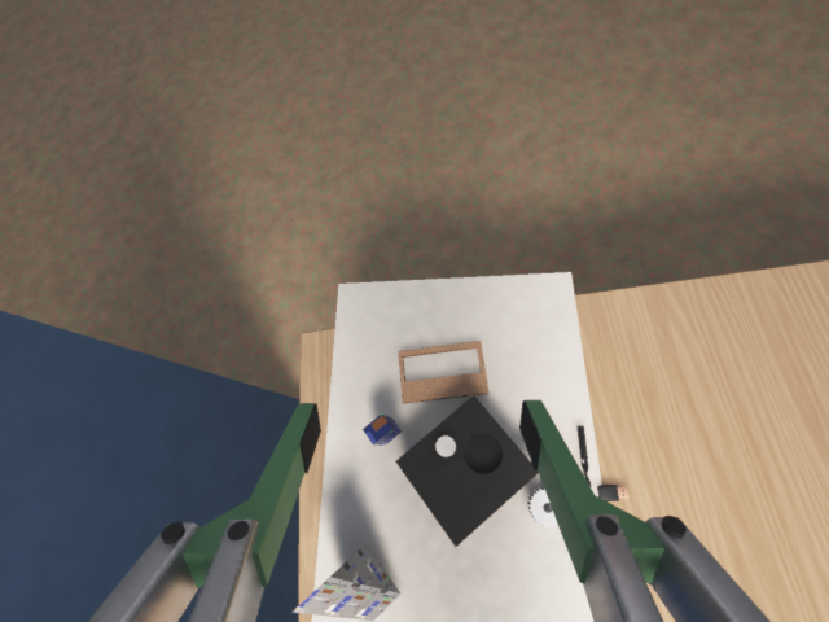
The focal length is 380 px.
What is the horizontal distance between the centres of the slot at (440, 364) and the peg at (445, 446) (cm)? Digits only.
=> 11
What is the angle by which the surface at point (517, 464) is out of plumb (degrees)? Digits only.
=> 90
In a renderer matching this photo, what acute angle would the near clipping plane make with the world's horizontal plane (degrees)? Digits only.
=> 21
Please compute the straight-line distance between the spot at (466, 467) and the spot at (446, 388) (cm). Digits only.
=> 11
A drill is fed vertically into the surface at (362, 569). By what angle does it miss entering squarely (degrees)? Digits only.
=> 90
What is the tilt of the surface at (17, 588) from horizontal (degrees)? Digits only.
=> 90
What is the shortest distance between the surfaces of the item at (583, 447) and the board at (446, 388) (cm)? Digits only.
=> 12
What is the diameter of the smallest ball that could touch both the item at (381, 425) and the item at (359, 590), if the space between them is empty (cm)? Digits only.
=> 12
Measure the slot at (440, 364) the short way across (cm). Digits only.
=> 4
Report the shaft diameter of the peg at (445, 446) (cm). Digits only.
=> 2
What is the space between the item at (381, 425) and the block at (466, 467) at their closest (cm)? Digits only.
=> 3
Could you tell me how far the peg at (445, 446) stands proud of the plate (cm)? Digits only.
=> 1
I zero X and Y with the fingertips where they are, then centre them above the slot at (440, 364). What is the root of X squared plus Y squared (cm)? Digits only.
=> 10
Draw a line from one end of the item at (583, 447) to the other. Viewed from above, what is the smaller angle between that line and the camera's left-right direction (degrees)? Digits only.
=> 88
